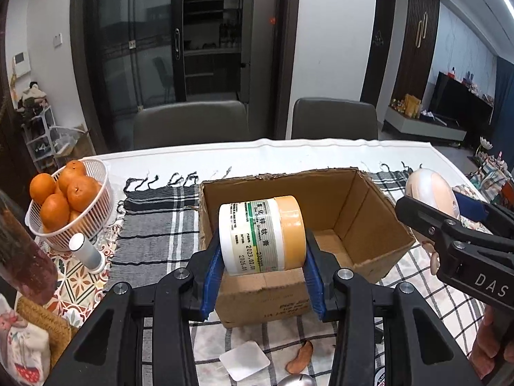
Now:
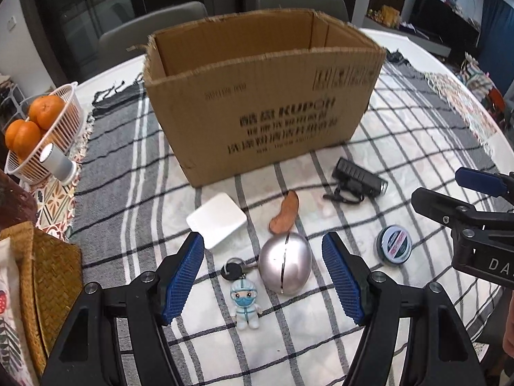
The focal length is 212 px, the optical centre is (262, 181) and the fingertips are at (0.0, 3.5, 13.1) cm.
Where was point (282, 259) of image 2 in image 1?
out of view
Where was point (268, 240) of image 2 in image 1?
[284, 378]
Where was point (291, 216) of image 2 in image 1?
[305, 361]
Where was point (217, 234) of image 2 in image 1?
[242, 373]
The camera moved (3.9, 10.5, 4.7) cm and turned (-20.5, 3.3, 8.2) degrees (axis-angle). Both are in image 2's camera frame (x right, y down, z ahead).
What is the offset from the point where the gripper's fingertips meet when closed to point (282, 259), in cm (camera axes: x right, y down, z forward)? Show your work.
Same point in image 1: out of view, so can't triangulate
Estimated depth ≈ 18.6 cm
Right of the camera ≈ 1.8 cm
Down from the camera ≈ 7.2 cm
Offset = (right, down, depth) - fingertips = (1.8, 7.2, 18.6) - (0.0, 3.5, 13.1) = (1.8, 3.7, 5.5) cm
If I closed now, would that point be between the fingertips? no
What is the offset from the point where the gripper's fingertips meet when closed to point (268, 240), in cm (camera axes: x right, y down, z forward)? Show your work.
Same point in image 1: (284, 378)
Lens distortion: too large to triangulate
Estimated depth ≈ 20.4 cm
Right of the camera = (x - centre x) * depth / focal length = (268 - 262) * 20.4 / 212 = 0.6 cm
Down from the camera = (y - centre y) * depth / focal length = (240 - 181) * 20.4 / 212 = 5.7 cm
Offset = (right, down, depth) - fingertips = (0.6, 5.7, 20.4) - (0.0, 3.5, 13.1) = (0.6, 2.2, 7.3) cm
If I closed now, would that point be between the fingertips? no
